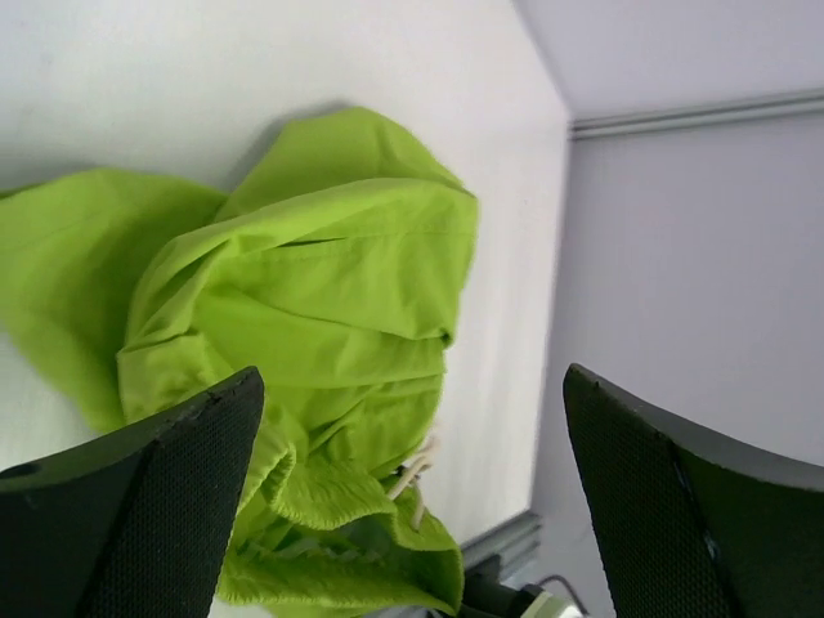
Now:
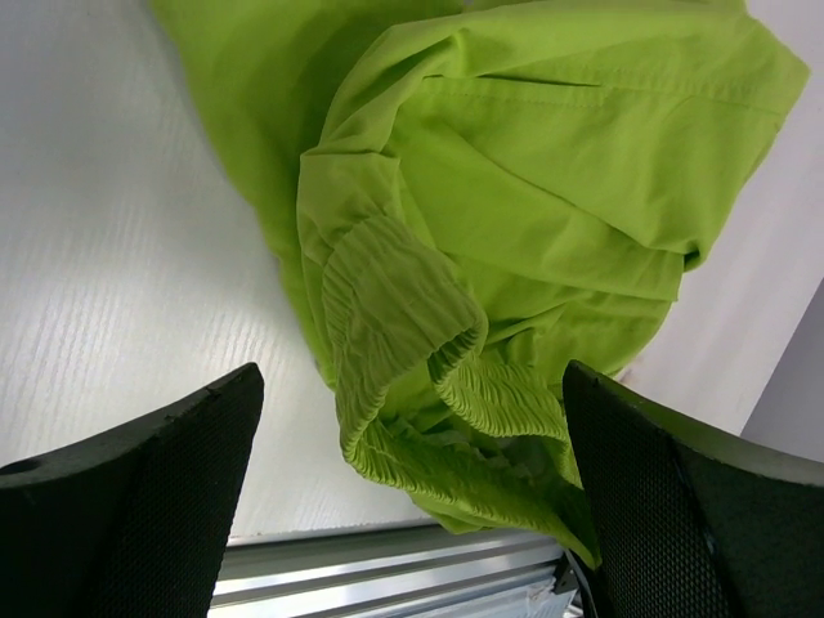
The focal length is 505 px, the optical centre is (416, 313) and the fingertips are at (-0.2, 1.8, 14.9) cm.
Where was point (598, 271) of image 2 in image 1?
[381, 367]
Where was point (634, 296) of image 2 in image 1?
[413, 378]
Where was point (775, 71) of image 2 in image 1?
[456, 209]
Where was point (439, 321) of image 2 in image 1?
[261, 457]
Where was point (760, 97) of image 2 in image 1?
[453, 226]
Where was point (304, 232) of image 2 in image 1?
[131, 414]
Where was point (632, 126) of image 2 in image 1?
[375, 261]
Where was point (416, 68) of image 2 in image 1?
[203, 265]
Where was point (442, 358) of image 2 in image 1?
[271, 482]
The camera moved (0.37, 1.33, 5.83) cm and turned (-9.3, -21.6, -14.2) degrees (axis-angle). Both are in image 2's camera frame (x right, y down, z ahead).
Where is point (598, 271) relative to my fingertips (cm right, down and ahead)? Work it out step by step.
Match in image 1: (381, 367)
Lens distortion: small
Corrected for the turn = (381, 367) rotated by (9.3, 21.6, 14.2) degrees = (572, 299)
Disparity in y = 299 - 271 = 28 px
Pixels from centre = 299 - 313 = -14 px
Depth = (focal length * move down - pixels from centre * move ahead) / disparity = (505 * 1.33 - (-14) * 5.83) / 28 = (671.65 - (-81.62)) / 28 = 753.27 / 28 = 26.9 cm
Right of the camera = (x - centre x) * depth / focal length = (598 - 416) * 26.9 / 505 = 9.7 cm
Down from the camera = (y - centre y) * depth / focal length = (271 - 313) * 26.9 / 505 = -2.2 cm
Offset = (right, down, depth) - fingertips = (9.7, -2.2, 26.9) - (-0.2, 1.8, 14.9) = (9.9, -4.0, 12.0) cm
Is that point where the fingertips would close? no
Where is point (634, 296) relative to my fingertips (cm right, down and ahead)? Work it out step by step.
Match in image 1: (413, 378)
Lens distortion: small
Corrected for the turn = (413, 378) rotated by (9.3, 21.6, 14.2) degrees = (603, 319)
Disparity in x = 603 - 634 = -31 px
Pixels from centre = 603 - 416 = 187 px
Depth = (focal length * move right - pixels from centre * move ahead) / disparity = (505 * 0.37 - 187 * 5.83) / (-31) = (186.85 - 1090.21) / (-31) = -903.36 / (-31) = 29.1 cm
Right of the camera = (x - centre x) * depth / focal length = (634 - 416) * 29.1 / 505 = 12.6 cm
Down from the camera = (y - centre y) * depth / focal length = (296 - 313) * 29.1 / 505 = -1.0 cm
Offset = (right, down, depth) - fingertips = (12.6, -1.0, 29.1) - (-0.2, 1.8, 14.9) = (12.8, -2.8, 14.2) cm
Is that point where the fingertips would close? no
